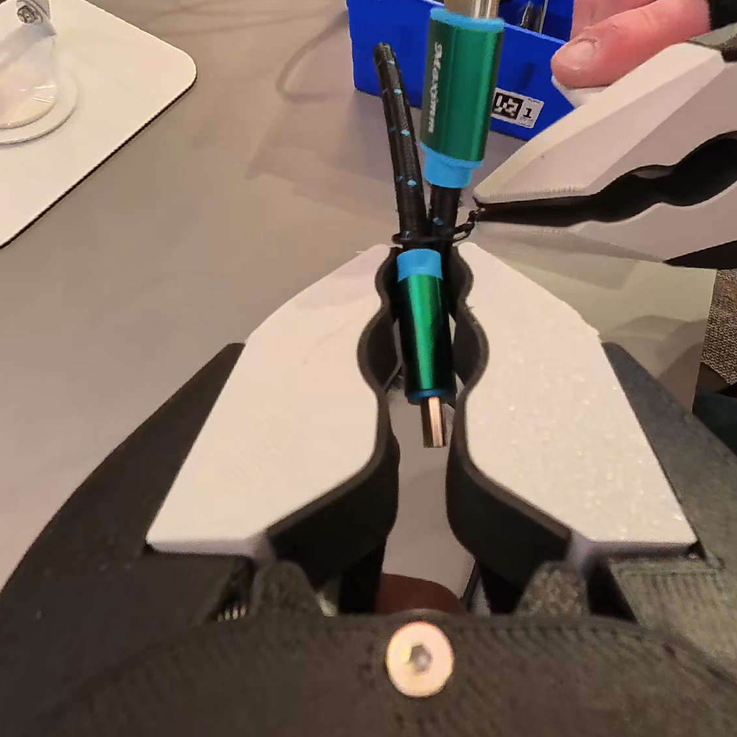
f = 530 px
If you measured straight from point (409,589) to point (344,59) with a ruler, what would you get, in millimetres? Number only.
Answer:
410
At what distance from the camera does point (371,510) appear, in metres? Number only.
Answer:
0.075
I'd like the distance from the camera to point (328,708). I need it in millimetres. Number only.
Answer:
51
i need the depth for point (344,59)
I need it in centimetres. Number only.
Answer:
43.2
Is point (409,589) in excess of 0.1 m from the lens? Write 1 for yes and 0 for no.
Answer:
1
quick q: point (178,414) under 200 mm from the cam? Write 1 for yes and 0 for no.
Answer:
1
